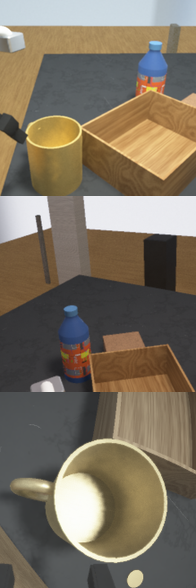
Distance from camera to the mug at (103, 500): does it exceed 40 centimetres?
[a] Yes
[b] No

[b]

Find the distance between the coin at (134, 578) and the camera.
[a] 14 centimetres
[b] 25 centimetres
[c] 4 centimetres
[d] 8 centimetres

[b]

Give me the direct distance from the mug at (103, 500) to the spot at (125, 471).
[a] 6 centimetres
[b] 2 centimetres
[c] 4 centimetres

[a]

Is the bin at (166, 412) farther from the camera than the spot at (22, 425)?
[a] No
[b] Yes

[b]

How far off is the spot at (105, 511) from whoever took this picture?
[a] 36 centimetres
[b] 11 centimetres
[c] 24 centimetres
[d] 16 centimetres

[c]

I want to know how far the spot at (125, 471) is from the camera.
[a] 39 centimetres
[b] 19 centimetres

[b]

